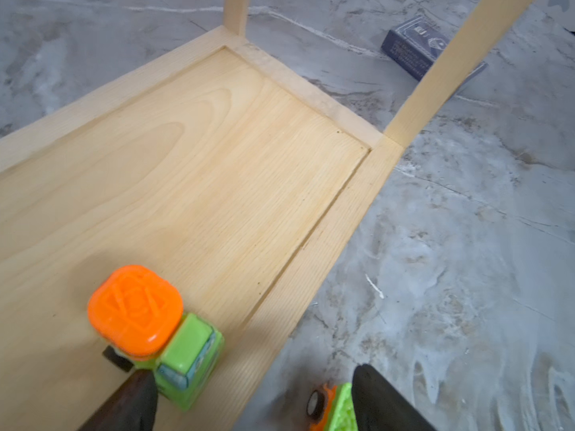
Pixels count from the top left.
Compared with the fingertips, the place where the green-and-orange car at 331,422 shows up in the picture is lower.
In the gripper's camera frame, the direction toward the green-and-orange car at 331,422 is down.
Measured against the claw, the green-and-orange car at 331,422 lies right.
